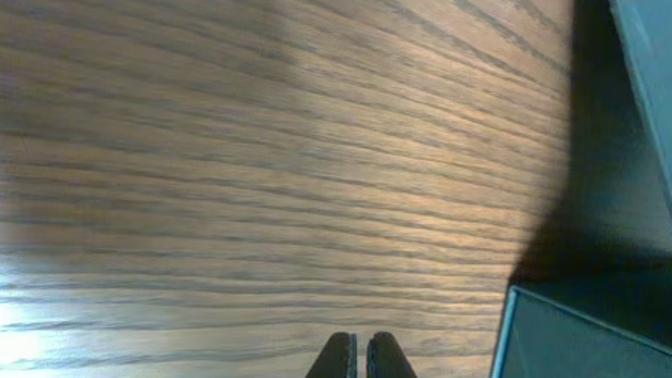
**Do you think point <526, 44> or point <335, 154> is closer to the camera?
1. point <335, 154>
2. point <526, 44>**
1. point <335, 154>

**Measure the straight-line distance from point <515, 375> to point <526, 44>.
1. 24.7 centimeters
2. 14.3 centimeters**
2. 14.3 centimeters

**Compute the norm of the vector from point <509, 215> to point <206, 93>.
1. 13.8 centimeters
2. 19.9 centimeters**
1. 13.8 centimeters

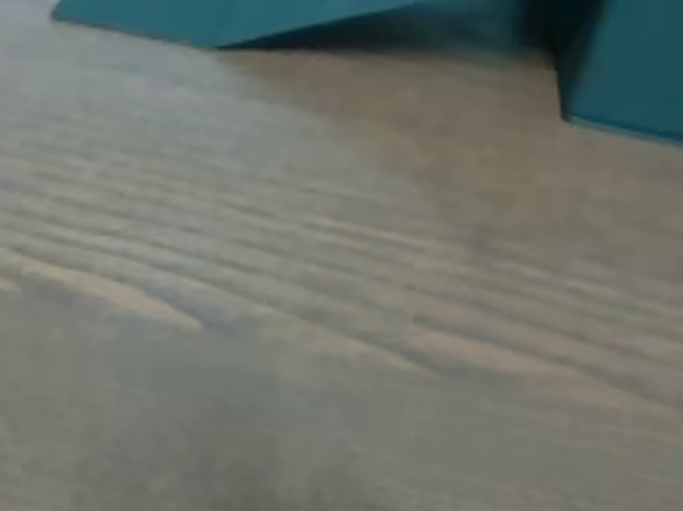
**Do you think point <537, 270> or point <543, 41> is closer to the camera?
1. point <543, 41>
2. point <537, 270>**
2. point <537, 270>

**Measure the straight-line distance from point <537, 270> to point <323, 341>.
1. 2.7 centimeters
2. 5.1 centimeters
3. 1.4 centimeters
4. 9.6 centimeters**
4. 9.6 centimeters

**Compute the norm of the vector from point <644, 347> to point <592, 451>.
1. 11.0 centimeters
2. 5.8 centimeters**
2. 5.8 centimeters

